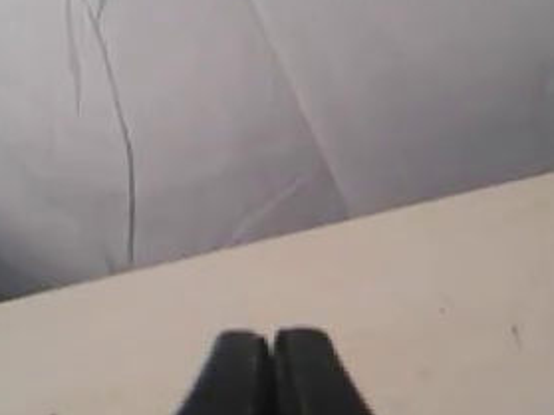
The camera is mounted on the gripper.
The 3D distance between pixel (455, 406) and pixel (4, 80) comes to 0.591 m.
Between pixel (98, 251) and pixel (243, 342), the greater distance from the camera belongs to pixel (98, 251).
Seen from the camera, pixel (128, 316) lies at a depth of 0.767 m.
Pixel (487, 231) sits 0.674 m from the camera.
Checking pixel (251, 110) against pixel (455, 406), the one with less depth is pixel (455, 406).
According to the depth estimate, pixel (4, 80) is 0.942 m from the camera.
